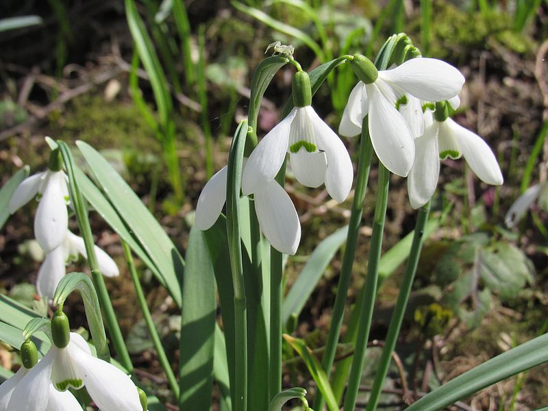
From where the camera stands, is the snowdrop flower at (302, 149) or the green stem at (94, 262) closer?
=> That's the snowdrop flower.
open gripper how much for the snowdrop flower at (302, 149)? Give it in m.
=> 0.026 metres
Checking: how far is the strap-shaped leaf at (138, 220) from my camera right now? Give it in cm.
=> It's about 32.7 centimetres away.
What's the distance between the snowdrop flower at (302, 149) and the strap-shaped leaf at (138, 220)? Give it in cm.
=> It comes to 10.4 centimetres.
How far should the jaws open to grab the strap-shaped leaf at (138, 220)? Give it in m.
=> Just about 0.014 metres.
